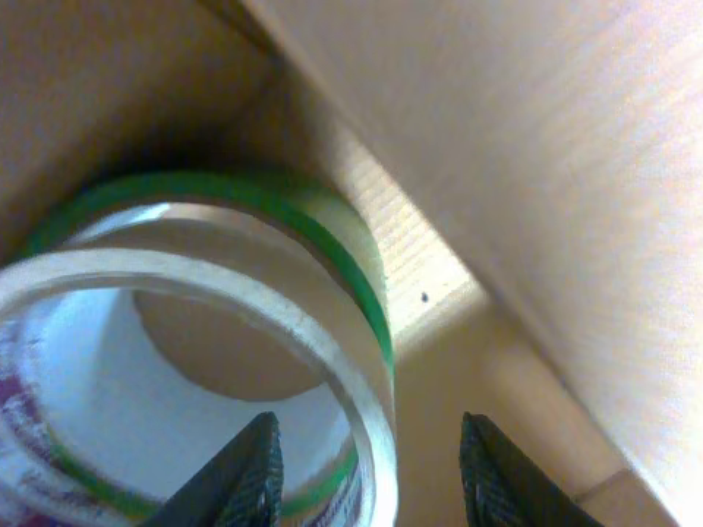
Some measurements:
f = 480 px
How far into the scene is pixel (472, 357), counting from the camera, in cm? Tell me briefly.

Pixel (472, 357) sits 15.9 centimetres from the camera.

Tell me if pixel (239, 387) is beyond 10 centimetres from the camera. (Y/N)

Y

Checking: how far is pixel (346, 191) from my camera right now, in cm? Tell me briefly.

Along the camera's viewing axis, pixel (346, 191) is 14.6 centimetres out.

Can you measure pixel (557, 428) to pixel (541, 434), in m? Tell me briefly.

Measured point to point, pixel (557, 428) and pixel (541, 434) are 0.006 metres apart.

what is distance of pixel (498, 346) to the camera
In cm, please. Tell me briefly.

The range from the camera to pixel (498, 346) is 15.8 centimetres.

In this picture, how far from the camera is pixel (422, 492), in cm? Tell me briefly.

In this image, the depth of pixel (422, 492) is roughly 17.5 centimetres.

